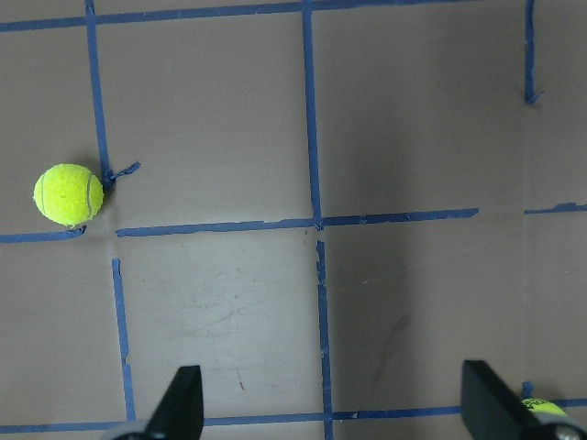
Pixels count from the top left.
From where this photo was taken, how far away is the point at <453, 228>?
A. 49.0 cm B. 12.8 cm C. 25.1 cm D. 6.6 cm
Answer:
A.
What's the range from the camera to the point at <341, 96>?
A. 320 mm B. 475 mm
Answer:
B.
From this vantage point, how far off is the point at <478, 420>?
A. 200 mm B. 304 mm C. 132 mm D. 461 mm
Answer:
C.
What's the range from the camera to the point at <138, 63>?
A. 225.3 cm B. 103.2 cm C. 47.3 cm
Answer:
C.
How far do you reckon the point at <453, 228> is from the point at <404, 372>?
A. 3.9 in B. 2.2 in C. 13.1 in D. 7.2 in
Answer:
D.
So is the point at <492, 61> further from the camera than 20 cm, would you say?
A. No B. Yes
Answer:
B.
